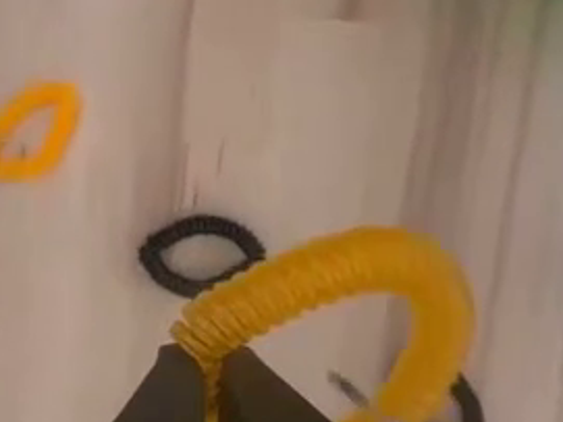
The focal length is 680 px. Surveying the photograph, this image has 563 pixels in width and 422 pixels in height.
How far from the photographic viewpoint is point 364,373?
35.2 cm

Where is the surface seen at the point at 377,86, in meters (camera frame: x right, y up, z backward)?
(0.044, 0.060, -0.350)

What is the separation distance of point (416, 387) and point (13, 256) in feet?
0.826

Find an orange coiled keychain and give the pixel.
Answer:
(350, 308)

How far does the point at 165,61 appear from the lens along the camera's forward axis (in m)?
0.336

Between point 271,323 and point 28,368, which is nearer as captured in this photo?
point 271,323

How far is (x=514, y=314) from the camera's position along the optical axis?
1.185ft

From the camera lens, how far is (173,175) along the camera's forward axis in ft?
1.105

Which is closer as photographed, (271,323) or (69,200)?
(271,323)

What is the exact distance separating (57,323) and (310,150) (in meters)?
0.155

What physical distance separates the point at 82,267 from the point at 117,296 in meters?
0.023

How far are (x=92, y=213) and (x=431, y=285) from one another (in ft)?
0.785

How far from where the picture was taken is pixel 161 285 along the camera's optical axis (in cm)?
33.6

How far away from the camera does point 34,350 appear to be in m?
0.329

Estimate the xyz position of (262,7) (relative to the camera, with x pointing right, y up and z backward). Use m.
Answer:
(-0.011, 0.099, -0.342)

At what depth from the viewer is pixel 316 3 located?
34.5 cm

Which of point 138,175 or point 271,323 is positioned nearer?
point 271,323

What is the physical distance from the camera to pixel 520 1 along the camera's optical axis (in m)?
0.358
